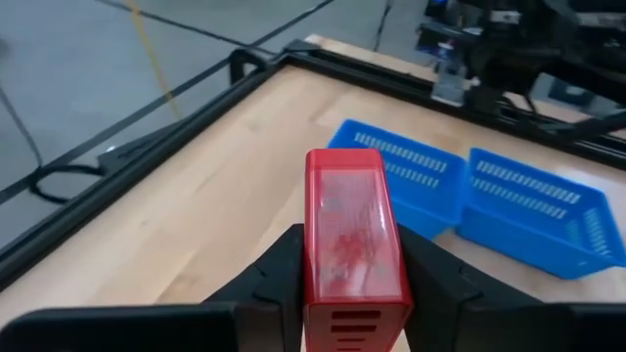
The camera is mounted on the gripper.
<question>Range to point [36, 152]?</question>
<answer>152 centimeters.</answer>
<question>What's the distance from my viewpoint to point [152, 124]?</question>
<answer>180 centimeters.</answer>
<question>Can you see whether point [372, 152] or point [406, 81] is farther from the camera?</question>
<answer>Point [406, 81].</answer>
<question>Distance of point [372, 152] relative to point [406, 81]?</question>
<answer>54 centimeters.</answer>
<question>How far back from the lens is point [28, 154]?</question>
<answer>154 centimeters.</answer>
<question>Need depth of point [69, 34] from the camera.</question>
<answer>242 centimeters.</answer>
